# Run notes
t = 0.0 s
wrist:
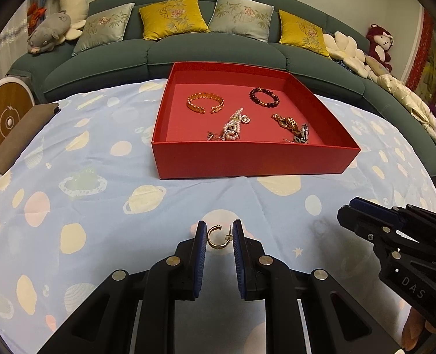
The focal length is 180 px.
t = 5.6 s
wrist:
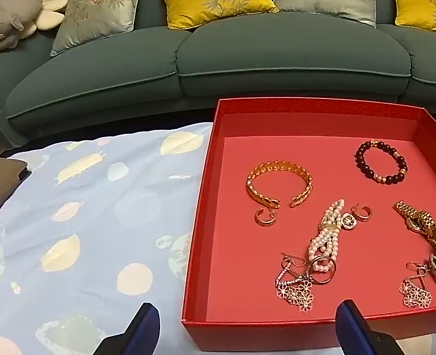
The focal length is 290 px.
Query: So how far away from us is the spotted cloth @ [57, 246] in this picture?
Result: ~9.8in
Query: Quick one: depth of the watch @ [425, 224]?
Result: ~7.8in
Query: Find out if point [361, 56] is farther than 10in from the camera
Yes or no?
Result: Yes
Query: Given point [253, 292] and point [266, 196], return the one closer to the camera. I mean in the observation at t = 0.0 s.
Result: Point [253, 292]
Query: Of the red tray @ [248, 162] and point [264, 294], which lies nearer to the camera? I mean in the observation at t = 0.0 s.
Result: Point [264, 294]
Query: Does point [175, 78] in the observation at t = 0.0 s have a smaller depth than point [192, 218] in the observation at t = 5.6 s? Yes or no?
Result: No
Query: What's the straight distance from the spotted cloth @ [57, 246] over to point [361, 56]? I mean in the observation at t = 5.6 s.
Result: ~33.8in
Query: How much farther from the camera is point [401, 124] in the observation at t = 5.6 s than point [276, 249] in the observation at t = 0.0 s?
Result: 6.0in
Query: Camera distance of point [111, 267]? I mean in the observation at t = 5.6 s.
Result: ~8.8in
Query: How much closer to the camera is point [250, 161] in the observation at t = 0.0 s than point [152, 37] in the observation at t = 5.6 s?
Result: 30.0in
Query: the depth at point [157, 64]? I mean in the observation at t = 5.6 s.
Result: ~32.6in
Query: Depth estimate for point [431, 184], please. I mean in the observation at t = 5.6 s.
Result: ~9.8in
